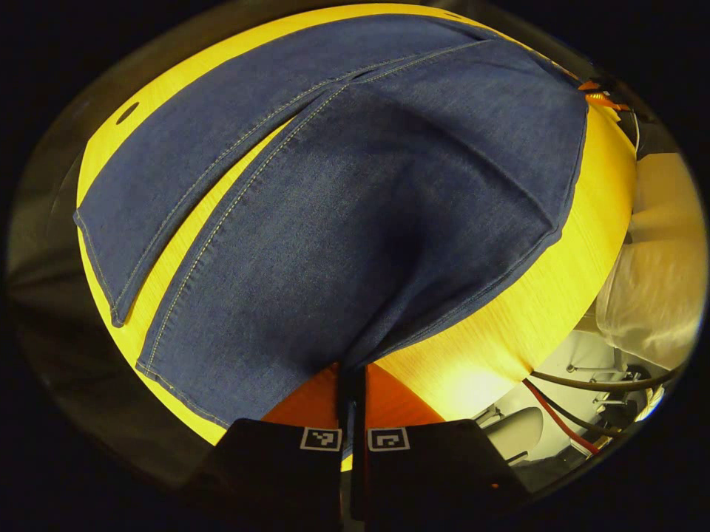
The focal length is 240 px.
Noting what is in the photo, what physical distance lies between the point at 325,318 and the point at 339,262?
3.5cm

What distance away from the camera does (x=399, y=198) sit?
12.2 centimetres

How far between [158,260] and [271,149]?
127 millimetres

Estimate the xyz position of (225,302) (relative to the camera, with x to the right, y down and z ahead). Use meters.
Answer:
(-0.079, 0.025, 0.128)

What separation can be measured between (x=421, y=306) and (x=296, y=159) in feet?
0.393

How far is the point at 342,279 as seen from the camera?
4.85 inches

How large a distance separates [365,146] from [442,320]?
12.0 centimetres

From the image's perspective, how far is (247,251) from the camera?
0.417 feet

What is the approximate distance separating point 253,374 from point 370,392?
8.1 centimetres

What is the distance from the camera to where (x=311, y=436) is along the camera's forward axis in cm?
5.4

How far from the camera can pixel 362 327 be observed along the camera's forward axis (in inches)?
4.83

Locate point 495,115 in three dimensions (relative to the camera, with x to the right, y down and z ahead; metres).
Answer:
(0.100, -0.123, 0.113)

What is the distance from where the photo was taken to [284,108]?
0.125 m

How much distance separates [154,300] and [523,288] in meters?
0.270

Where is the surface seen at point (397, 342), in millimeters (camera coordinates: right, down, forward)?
(23, 47, 119)

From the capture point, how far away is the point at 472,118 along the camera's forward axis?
0.114 m

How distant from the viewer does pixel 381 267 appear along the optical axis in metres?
0.122

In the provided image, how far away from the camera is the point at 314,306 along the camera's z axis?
12.4 centimetres
